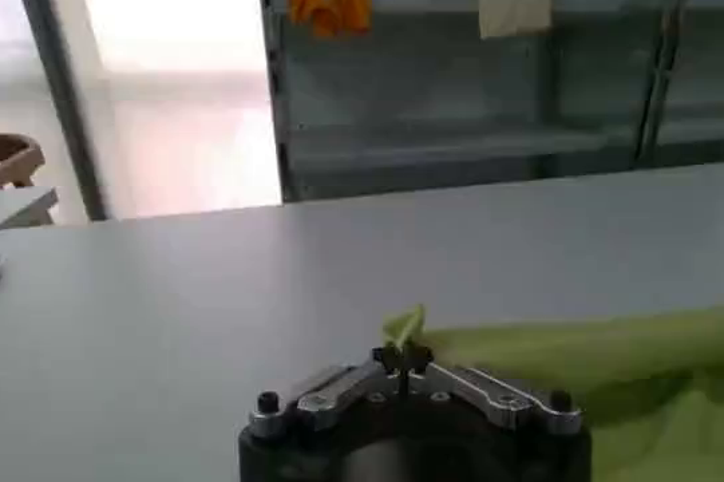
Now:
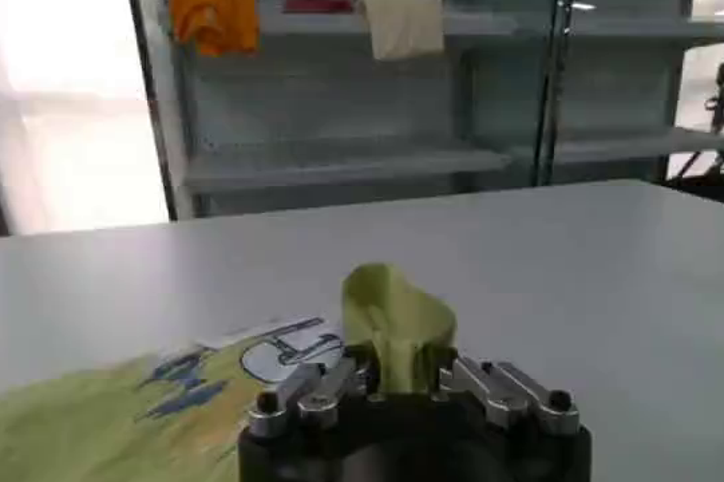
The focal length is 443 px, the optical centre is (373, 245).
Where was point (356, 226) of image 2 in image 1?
[532, 204]
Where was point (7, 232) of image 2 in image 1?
[104, 212]
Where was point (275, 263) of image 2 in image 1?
[482, 237]
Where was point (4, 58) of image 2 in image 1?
[106, 42]
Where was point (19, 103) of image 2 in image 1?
[117, 86]
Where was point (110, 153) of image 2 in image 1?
[198, 133]
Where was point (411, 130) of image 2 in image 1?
[494, 110]
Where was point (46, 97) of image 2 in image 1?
[141, 79]
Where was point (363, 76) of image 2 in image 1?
[450, 56]
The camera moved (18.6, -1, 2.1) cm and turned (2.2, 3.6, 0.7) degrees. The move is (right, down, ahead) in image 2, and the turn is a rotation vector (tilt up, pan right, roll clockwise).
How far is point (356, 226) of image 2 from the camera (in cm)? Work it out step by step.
Match in image 1: (532, 204)
Lens distortion: small
With the camera's turn undone = (532, 204) rotated by (-2.2, -3.6, -0.7) degrees = (500, 220)
Disparity in x = 500 − 356 = 144 px
Pixels from centre = 500 − 373 = 127 px
Depth = (focal length × move right − pixels from centre × move ahead) ÷ disparity = (443 × 18.6 − 127 × 2.1) ÷ 144 = (8239.8 − 266.7) ÷ 144 = 7973.1 ÷ 144 = 55.4 cm
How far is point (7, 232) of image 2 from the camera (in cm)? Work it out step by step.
Match in image 1: (104, 212)
Lens distortion: small
With the camera's turn undone = (104, 212) rotated by (-2.2, -3.6, -0.7) degrees = (65, 232)
Disparity in x = 65 − 7 = 58 px
Pixels from centre = 65 − 373 = -308 px
Depth = (focal length × move right − pixels from centre × move ahead) ÷ disparity = (443 × 18.6 − (-308) × 2.1) ÷ 58 = (8239.8 − (-646.8)) ÷ 58 = 8886.6 ÷ 58 = 153.2 cm
